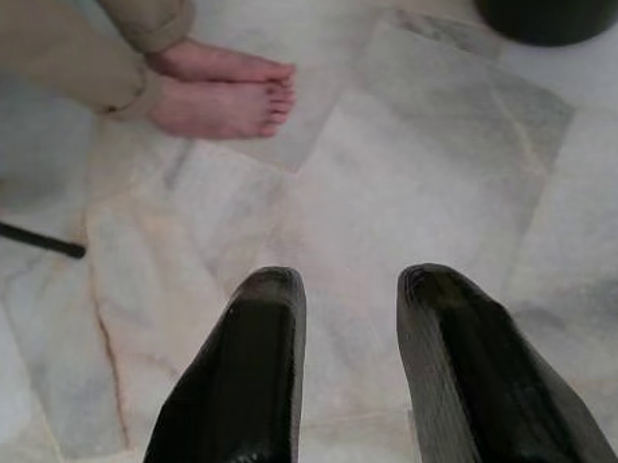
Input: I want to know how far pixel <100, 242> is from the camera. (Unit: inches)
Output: 34.6 inches
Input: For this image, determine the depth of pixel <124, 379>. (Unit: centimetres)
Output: 79.9 centimetres
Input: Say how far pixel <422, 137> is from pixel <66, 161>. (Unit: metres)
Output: 0.600 metres
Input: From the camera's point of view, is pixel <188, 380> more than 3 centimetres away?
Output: Yep
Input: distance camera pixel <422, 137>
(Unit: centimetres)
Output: 80.9 centimetres
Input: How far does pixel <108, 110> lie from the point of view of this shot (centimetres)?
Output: 76.8 centimetres
